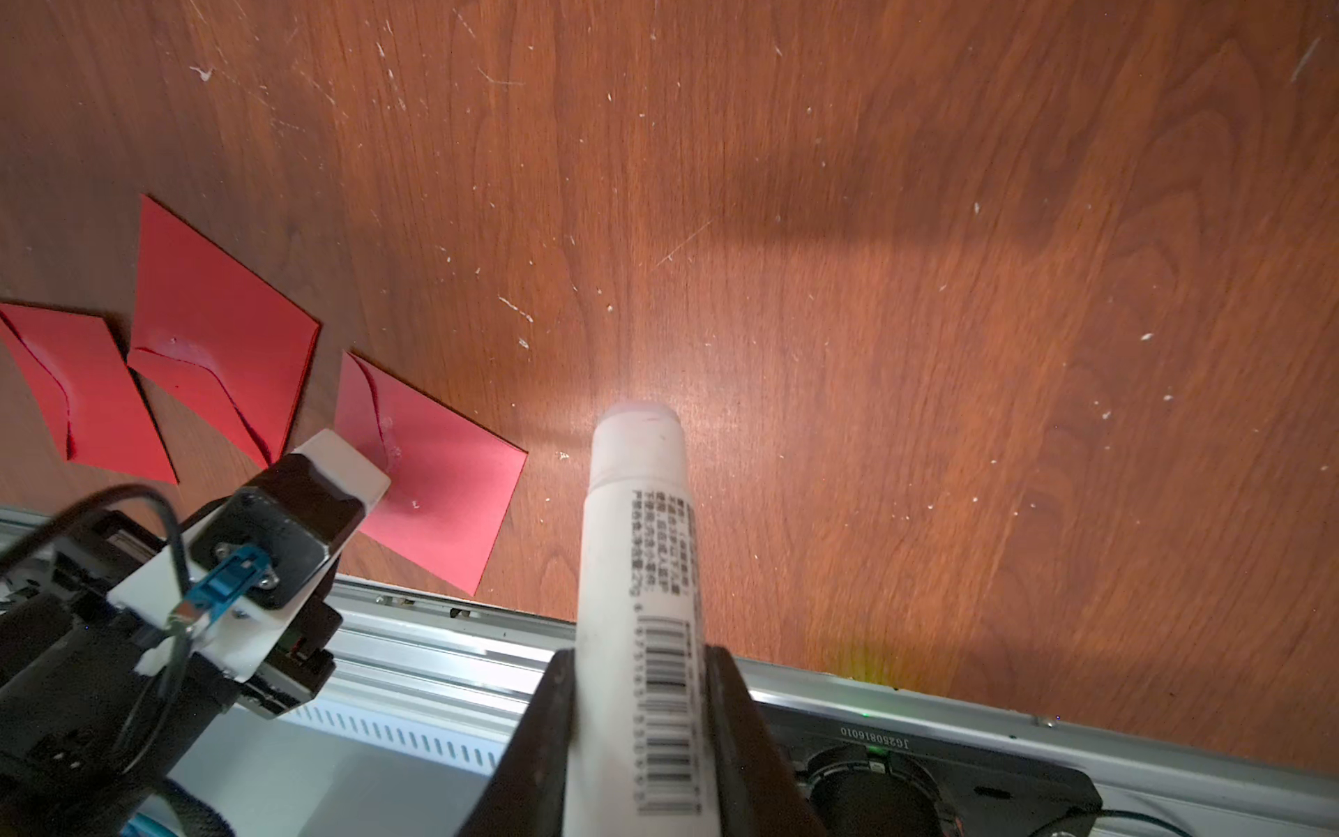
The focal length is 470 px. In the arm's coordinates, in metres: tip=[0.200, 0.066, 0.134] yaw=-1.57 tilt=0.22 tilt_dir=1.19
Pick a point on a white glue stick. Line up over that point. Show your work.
White glue stick: at (639, 754)
Spot straight below the gripper: (706, 424)
Error right in the image: about 0.003 m
Error up in the image: about 0.015 m, after correcting for the viewing angle (in raw pixels, the point is below the landing spot)
Image right, in the arm's axes = (cos(yaw), sin(yaw)) = (cos(-1.57), sin(-1.57)) = (0.001, -1.000)
Image up, in the arm's axes = (-sin(yaw), cos(yaw)) = (1.000, 0.001)
Move = error right * image right + error up * image up = 0.003 * (0.001, -1.000) + 0.015 * (1.000, 0.001) = (0.015, -0.003) m
Goal = tip + move = (0.200, 0.066) + (0.015, -0.003) = (0.215, 0.063) m
Distance to move = sqrt(0.015^2 + (-0.003)^2) = 0.015 m
Lined up before moving (within 0.02 m)? 0.015 < 0.02, so yes
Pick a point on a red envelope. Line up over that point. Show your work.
Red envelope: at (453, 469)
Spot straight below the gripper: (706, 424)
Error right in the image: about -0.133 m
Error up in the image: about -0.039 m
Image right, in the arm's axes = (cos(yaw), sin(yaw)) = (cos(-1.57), sin(-1.57)) = (0.001, -1.000)
Image up, in the arm's axes = (-sin(yaw), cos(yaw)) = (1.000, 0.001)
Move = error right * image right + error up * image up = -0.133 * (0.001, -1.000) + (-0.039) * (1.000, 0.001) = (-0.039, 0.133) m
Goal = tip + move = (0.200, 0.066) + (-0.039, 0.133) = (0.161, 0.199) m
Distance to move = sqrt((-0.039)^2 + 0.133^2) = 0.139 m
Lined up before moving (within 0.02 m)? 0.139 >= 0.02, so no
